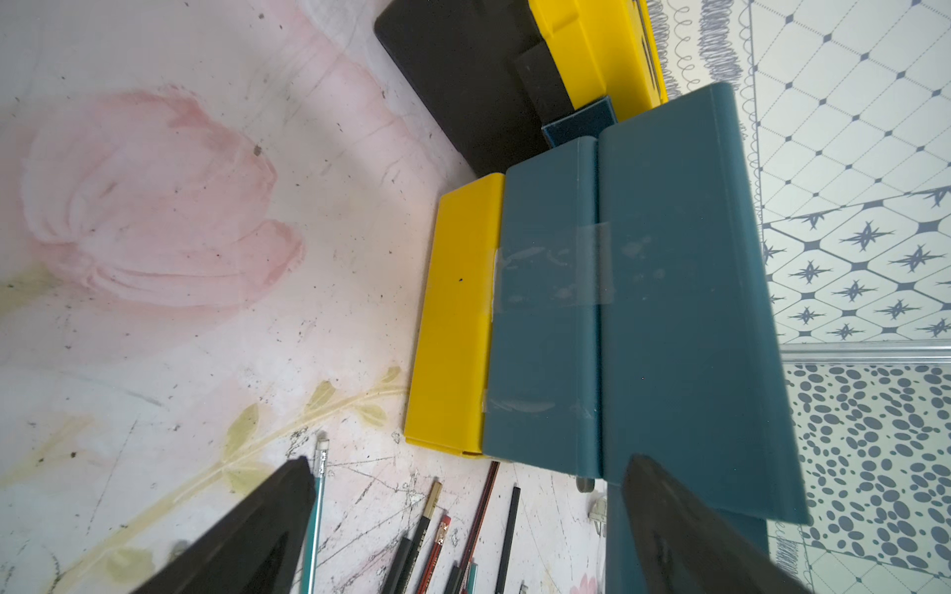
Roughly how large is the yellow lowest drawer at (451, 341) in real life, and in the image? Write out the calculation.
True size ~ 20.2 cm
Edge pixels: (442, 451), (464, 186)
Size in pixels = sqrt((464 - 442)**2 + (451 - 186)**2) = 266 px
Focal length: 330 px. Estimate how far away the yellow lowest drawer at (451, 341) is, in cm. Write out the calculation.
Distance from the camera = focal length * true size / size in pixels = 330 * 20.2 / 266 = 25.1 cm
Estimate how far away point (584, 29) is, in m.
0.231
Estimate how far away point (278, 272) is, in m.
0.206
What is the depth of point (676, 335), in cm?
16.4
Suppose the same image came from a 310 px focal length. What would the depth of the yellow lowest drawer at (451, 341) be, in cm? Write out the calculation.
Distance from the camera = focal length * true size / size in pixels = 310 * 20.2 / 266 = 23.5 cm
